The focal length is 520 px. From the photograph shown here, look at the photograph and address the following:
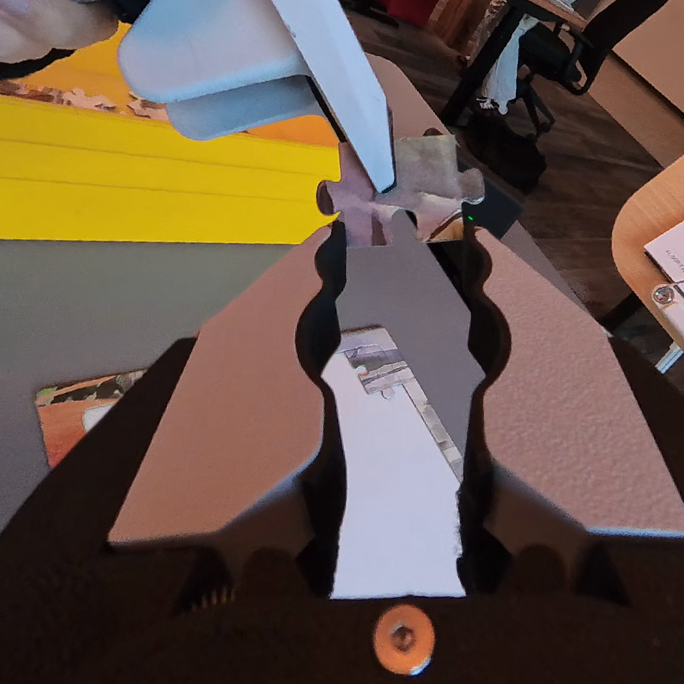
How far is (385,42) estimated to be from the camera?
110.58 inches

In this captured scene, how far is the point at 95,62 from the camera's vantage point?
0.420 m

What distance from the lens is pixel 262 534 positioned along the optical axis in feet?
0.236

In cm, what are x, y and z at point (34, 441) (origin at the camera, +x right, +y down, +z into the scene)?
(-13.3, 4.1, 26.2)

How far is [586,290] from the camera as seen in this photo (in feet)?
6.873

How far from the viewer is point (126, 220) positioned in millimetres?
326

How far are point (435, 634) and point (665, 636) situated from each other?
22 mm

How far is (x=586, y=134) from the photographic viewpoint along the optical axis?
351.0 centimetres

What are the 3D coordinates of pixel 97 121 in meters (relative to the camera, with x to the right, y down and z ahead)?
(-0.113, -0.107, 0.255)

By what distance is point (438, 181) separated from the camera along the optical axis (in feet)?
0.460

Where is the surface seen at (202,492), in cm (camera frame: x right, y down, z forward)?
(-1.7, 1.8, 7.4)

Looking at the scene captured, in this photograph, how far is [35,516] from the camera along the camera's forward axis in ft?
0.244

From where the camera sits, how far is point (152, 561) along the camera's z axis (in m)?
0.068
